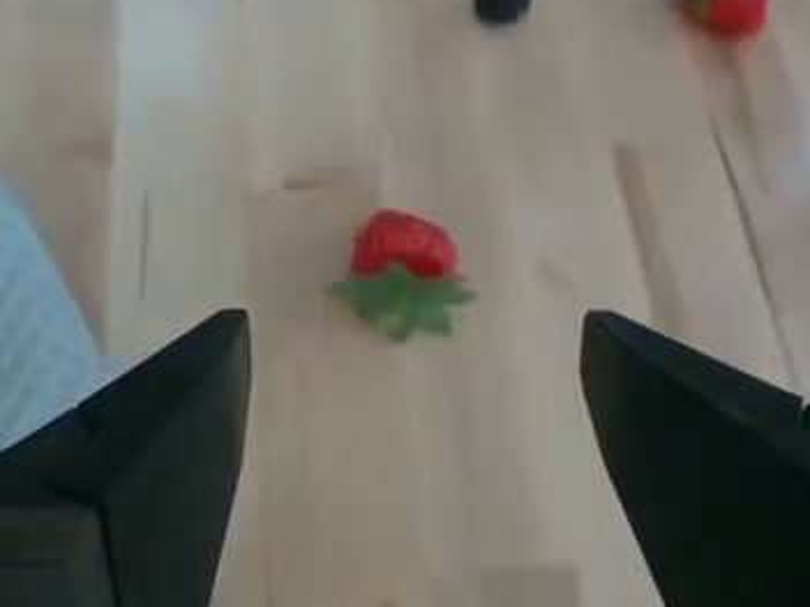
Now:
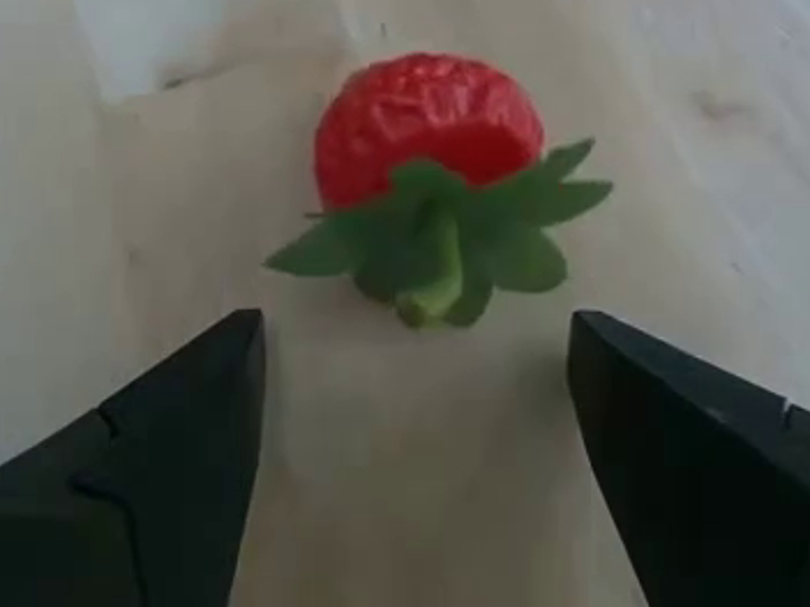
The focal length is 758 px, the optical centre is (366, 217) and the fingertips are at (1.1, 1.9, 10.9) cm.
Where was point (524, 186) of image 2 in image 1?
[439, 284]
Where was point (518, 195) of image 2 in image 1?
[435, 287]
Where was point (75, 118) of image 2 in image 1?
[236, 193]
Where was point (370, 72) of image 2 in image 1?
[387, 215]
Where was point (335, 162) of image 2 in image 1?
[362, 253]
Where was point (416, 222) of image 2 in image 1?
[390, 289]
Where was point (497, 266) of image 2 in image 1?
[419, 315]
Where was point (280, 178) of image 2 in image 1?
[333, 249]
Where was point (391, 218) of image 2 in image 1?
[380, 284]
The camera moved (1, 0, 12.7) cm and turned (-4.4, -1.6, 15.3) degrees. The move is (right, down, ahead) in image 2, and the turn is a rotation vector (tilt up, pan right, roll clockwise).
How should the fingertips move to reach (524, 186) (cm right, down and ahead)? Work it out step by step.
In image 1: (439, 284)
Lens distortion: small
Corrected for the turn = (439, 284) rotated by (4.4, 1.6, -15.3) degrees = (467, 202)
Shift in x = 467 - 524 = -57 px
Pixels from centre = 467 - 366 = 101 px
Depth = (focal length * move right - pixels from centre * move ahead) / shift = (758 * 1 - 101 * 12.7) / (-57) = (758 - 1282.7) / (-57) = -524.7 / (-57) = 9.2 cm
Right of the camera = (x - centre x) * depth / focal length = (524 - 366) * 9.2 / 758 = 1.9 cm
Down from the camera = (y - centre y) * depth / focal length = (186 - 217) * 9.2 / 758 = -0.4 cm
From the fingertips = (right, down, depth) - fingertips = (1.9, -0.4, 9.2) - (1.1, 1.9, 10.9) = (0.8, -2.3, -1.7) cm
Between the fingers? no
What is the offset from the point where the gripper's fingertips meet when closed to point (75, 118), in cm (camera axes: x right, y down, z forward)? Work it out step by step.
In image 1: (236, 193)
Lens distortion: small
Corrected for the turn = (236, 193) rotated by (4.4, 1.6, -15.3) degrees = (248, 168)
Shift in x = 248 - 75 = 173 px
Pixels from centre = 248 - 366 = -118 px
Depth = (focal length * move right - pixels from centre * move ahead) / shift = (758 * 1 - (-118) * 12.7) / 173 = (758 - (-1498.6)) / 173 = 2256.6 / 173 = 13.0 cm
Right of the camera = (x - centre x) * depth / focal length = (75 - 366) * 13.0 / 758 = -5.0 cm
Down from the camera = (y - centre y) * depth / focal length = (118 - 217) * 13.0 / 758 = -1.7 cm
From the fingertips = (right, down, depth) - fingertips = (-5.0, -1.7, 13.0) - (1.1, 1.9, 10.9) = (-6.1, -3.6, 2.1) cm
Between the fingers? no
